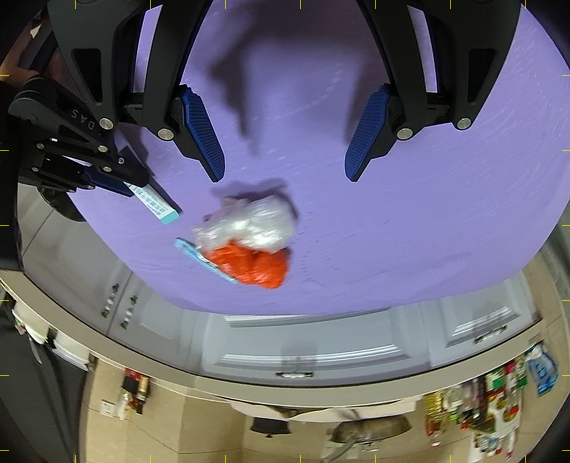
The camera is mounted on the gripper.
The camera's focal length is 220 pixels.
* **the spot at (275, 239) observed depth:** 178 mm
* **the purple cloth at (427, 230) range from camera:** 198 mm
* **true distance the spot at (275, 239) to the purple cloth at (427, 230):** 161 mm
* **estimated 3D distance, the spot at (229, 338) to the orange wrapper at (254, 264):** 686 mm
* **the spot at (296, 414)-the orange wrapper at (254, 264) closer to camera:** the orange wrapper at (254, 264)
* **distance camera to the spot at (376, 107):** 68 mm
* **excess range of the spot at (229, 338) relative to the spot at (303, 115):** 620 mm
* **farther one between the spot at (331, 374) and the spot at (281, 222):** the spot at (331, 374)
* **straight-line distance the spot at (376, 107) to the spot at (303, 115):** 75 mm
